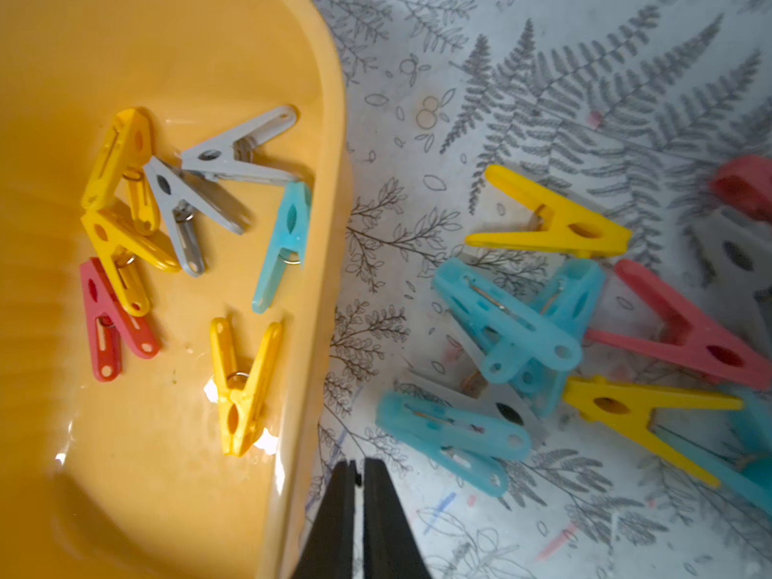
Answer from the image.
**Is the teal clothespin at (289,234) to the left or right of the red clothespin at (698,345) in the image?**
left

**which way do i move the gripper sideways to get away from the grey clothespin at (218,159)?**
right

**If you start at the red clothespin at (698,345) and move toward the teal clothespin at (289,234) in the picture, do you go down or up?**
up

